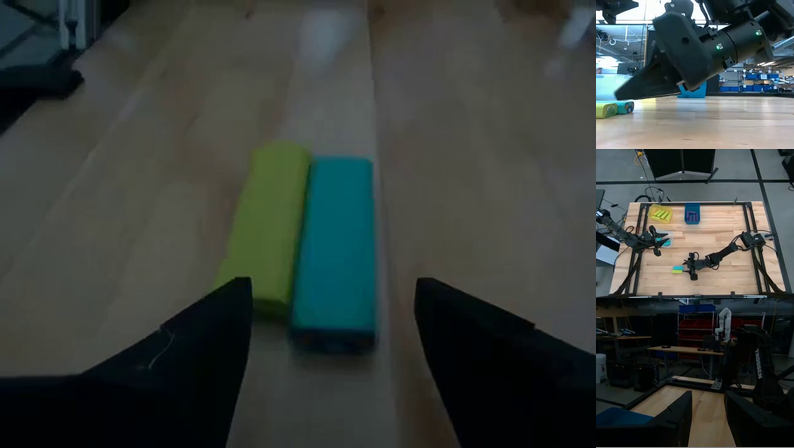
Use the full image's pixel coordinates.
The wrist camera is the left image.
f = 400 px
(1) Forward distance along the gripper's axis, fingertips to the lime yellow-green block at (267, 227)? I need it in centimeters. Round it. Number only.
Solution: 3
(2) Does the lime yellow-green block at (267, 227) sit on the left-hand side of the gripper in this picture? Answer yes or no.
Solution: Yes.
